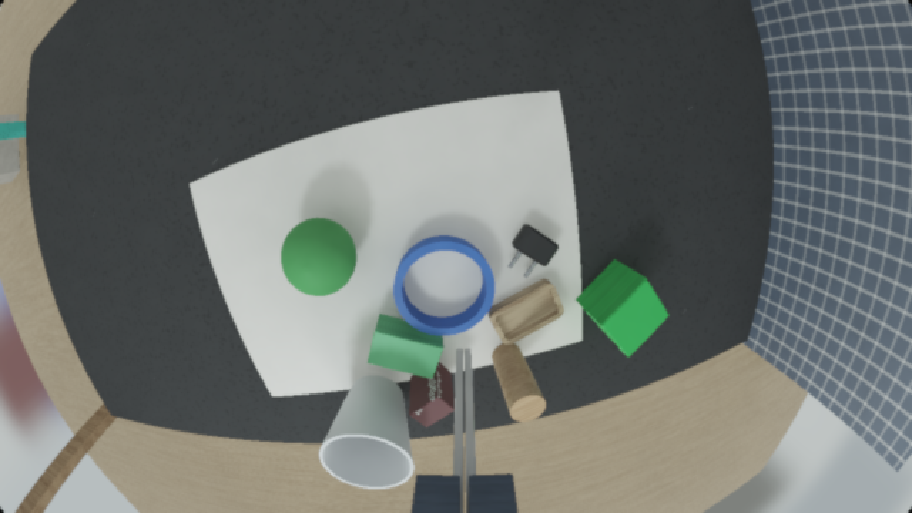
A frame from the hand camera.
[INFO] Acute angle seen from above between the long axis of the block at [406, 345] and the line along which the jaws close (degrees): 19°
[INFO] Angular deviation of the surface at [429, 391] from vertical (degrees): 0°
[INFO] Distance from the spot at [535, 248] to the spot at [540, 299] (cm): 6.1 cm
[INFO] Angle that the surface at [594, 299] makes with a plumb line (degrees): 0°
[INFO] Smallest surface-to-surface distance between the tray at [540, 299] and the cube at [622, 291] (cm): 1.8 cm
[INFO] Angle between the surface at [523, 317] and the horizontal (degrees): 1°
